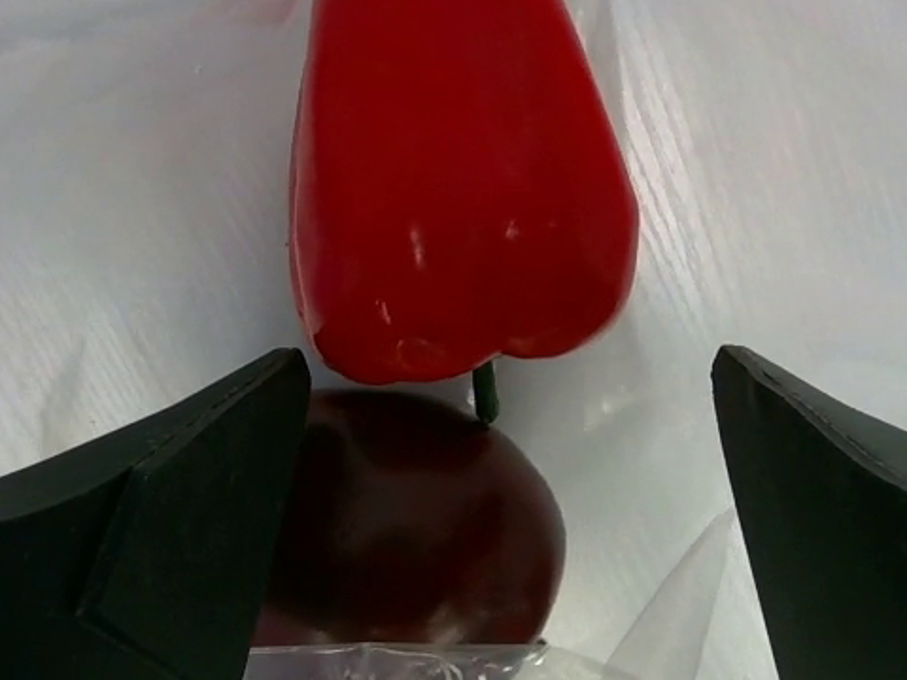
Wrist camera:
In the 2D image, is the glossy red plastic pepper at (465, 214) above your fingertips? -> yes
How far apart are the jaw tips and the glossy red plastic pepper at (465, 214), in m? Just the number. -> 0.037
